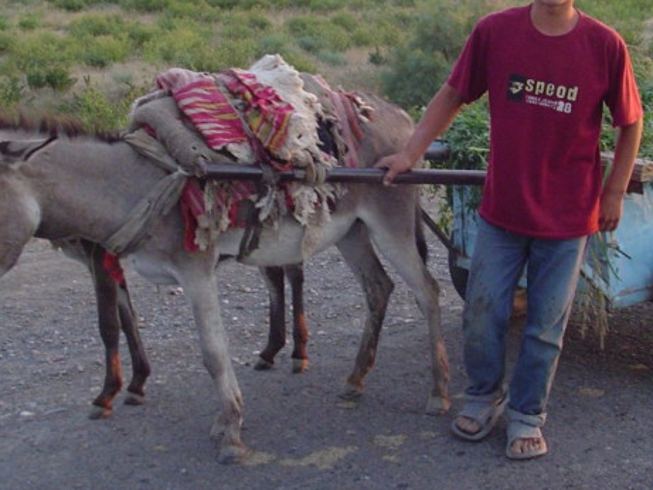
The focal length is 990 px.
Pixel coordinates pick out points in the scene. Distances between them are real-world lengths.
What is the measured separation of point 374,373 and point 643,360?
1467 mm

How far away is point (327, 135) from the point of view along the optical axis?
466 centimetres

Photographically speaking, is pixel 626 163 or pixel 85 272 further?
pixel 85 272

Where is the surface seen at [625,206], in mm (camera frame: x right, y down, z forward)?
(1438, -186, 4679)

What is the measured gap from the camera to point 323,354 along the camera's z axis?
551cm

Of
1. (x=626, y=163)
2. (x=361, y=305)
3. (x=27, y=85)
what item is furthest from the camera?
(x=27, y=85)

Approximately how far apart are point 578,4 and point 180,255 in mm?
21577

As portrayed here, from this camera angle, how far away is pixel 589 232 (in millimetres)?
4182

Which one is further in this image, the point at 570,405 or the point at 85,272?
the point at 85,272

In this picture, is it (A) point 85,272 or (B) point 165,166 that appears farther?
(A) point 85,272

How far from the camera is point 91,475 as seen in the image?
168 inches

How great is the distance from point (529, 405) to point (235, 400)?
4.21 feet

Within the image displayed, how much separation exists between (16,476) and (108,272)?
3.07 feet

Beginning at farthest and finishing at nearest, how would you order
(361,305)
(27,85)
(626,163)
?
(27,85), (361,305), (626,163)

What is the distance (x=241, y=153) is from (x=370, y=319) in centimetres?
123

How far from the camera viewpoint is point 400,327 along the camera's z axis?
19.3 feet

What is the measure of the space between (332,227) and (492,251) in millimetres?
805

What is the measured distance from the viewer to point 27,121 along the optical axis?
13.9ft

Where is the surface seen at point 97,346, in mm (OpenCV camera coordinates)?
(-1274, 560, 5648)

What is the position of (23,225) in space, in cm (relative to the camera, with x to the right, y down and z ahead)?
(-118, -8, 394)

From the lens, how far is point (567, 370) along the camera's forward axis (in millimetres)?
5201

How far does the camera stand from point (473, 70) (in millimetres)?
4220

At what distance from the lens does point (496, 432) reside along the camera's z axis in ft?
15.0
